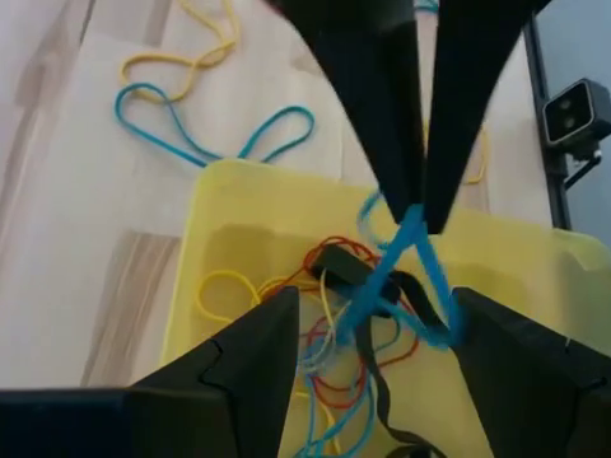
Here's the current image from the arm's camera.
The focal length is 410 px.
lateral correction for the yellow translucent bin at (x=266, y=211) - left
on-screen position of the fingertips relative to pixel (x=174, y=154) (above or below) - below
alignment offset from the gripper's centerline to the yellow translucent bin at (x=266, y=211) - left by 6 centimeters, then down by 2 centimeters
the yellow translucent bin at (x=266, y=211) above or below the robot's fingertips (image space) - above
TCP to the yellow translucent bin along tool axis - 15 centimeters
